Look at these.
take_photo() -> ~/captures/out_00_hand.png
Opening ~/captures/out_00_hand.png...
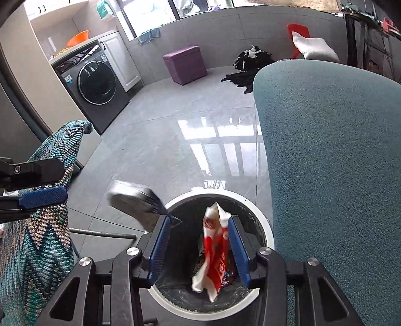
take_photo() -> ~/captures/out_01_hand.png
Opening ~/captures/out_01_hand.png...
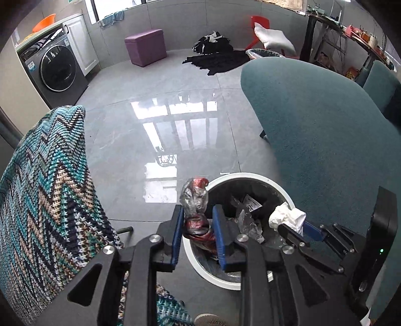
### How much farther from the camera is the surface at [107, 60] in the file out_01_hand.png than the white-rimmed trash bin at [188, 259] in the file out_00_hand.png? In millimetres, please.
949 millimeters

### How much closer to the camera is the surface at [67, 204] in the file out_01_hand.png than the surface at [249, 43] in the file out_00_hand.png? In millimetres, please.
1247 millimeters

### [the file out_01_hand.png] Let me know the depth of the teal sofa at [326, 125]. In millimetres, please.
approximately 241 millimeters

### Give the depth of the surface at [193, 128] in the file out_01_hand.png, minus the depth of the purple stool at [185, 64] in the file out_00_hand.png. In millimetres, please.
-623 millimeters

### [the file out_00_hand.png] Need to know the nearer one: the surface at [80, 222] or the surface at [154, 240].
the surface at [154, 240]

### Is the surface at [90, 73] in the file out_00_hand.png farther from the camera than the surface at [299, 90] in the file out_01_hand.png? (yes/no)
yes

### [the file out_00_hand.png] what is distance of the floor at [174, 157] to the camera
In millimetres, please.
approximately 855 millimeters

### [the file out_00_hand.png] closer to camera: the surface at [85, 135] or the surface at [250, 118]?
the surface at [250, 118]

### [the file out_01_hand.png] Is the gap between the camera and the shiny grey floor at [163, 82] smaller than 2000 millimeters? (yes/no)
yes

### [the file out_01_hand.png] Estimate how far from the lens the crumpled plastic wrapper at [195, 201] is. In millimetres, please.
approximately 120 millimeters

